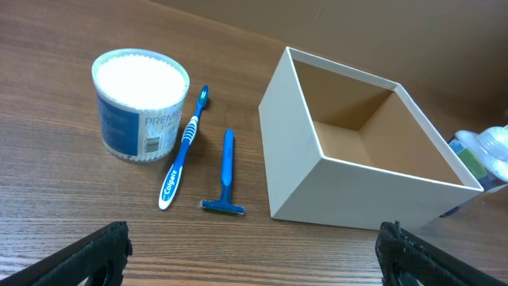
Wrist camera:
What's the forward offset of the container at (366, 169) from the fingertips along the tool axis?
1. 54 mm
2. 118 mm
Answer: 2
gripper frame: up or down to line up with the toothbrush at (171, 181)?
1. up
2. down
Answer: 2
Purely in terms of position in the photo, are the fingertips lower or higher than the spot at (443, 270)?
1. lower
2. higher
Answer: 2
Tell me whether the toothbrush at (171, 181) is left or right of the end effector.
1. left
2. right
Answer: 1
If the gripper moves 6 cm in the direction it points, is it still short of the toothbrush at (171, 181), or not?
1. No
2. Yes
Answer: 2
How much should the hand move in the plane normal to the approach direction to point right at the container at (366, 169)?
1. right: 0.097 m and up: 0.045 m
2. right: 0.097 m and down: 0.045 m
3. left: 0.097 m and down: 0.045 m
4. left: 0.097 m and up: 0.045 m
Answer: 2
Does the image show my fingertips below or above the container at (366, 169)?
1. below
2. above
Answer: 1
